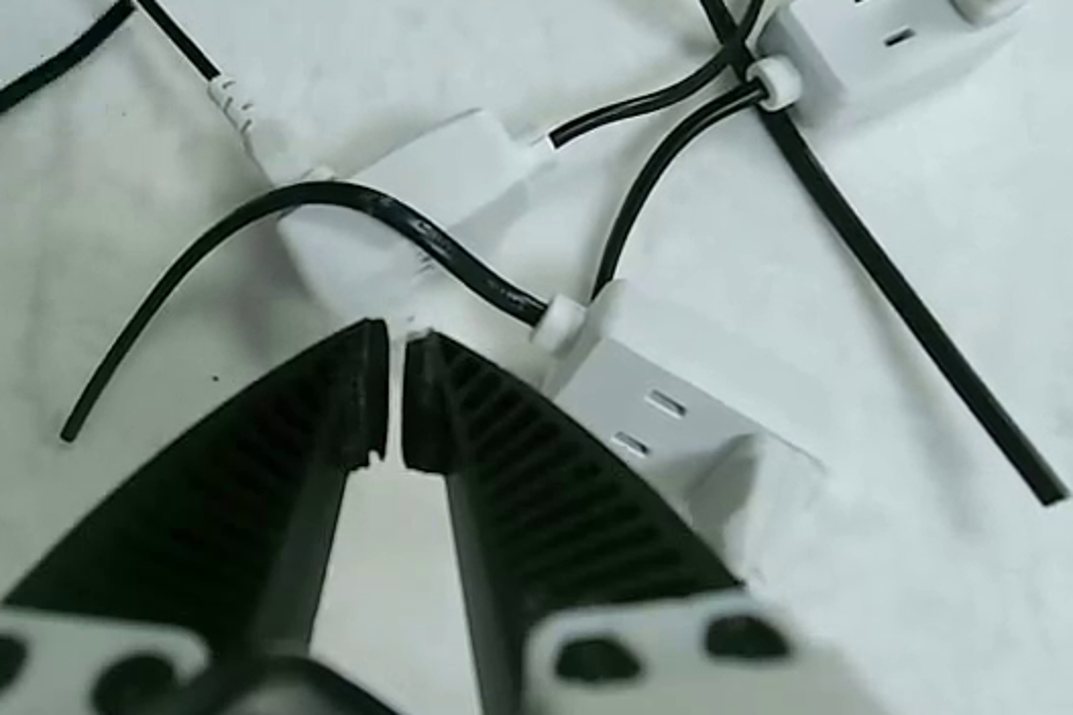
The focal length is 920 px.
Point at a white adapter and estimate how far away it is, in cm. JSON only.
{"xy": [646, 375], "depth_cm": 15.9}
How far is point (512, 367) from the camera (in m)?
0.201
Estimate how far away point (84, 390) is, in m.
0.202
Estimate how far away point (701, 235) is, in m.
0.207
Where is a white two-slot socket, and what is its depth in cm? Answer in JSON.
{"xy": [876, 39], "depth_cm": 19.4}
